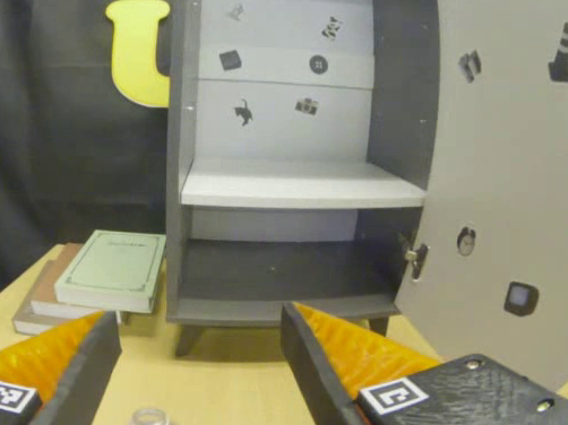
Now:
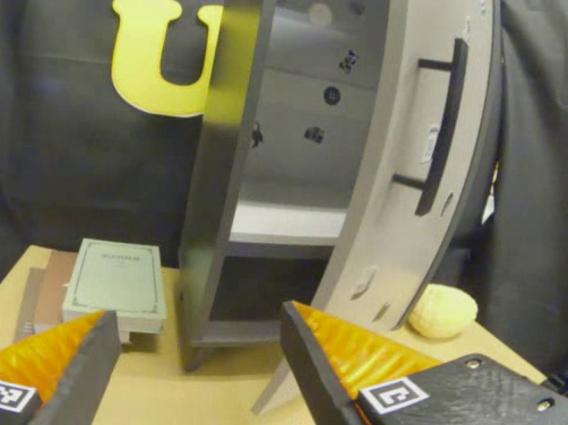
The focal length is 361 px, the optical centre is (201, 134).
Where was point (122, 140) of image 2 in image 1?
[130, 136]
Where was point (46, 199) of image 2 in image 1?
[67, 198]
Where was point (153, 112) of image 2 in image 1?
[153, 106]
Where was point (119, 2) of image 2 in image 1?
[111, 9]
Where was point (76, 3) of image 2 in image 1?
[74, 16]
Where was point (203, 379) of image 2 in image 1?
[196, 364]
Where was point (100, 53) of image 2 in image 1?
[100, 58]
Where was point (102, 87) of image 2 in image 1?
[106, 89]
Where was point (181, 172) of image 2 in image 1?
hidden
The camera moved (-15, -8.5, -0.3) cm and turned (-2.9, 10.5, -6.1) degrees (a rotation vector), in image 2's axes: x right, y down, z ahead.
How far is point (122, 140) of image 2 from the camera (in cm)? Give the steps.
Same point in image 1: (130, 136)
Lens distortion: small
Without the rotation = (130, 136) rotated by (2.9, -10.5, 6.1) degrees = (59, 106)
Disparity in x = 59 - 122 = -63 px
Pixels from centre = 59 - 201 = -142 px
Depth = (focal length * move right - pixels from centre * move ahead) / disparity = (361 * (-15) - (-142) * (-0.3)) / (-63) = (-5415 - 42.6) / (-63) = -5457.6 / (-63) = 86.6 cm
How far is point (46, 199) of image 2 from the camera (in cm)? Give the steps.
Same point in image 1: (67, 198)
Lens distortion: too large to triangulate
Depth ~ 85.0 cm
